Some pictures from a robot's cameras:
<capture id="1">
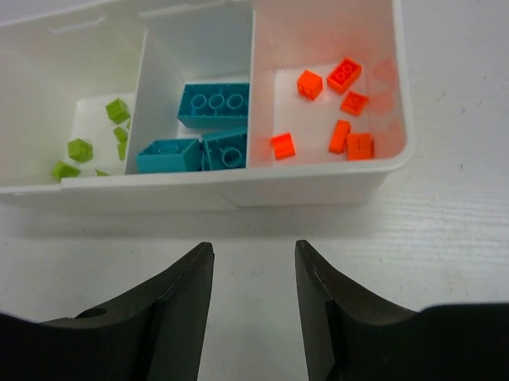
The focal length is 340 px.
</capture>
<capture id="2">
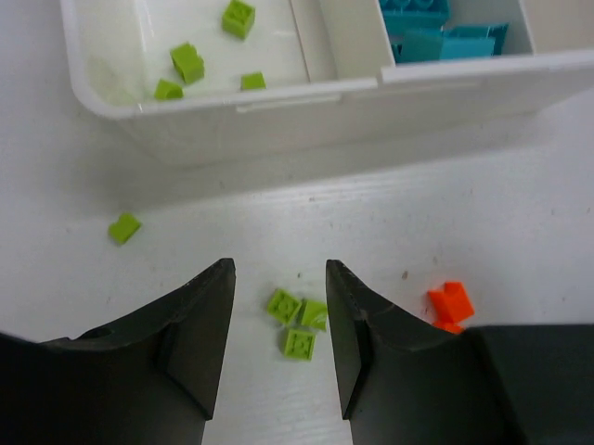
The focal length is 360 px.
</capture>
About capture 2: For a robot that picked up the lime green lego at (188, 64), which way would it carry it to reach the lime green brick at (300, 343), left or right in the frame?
right

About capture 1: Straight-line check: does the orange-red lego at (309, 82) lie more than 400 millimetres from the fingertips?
no

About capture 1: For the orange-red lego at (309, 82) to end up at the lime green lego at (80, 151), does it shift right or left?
left

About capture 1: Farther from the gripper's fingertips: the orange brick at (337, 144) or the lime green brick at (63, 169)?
lime green brick

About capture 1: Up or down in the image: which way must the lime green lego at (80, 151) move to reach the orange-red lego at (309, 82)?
up

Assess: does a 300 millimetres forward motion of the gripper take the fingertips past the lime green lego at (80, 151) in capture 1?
yes

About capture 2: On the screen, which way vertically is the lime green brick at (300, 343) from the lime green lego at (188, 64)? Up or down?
down

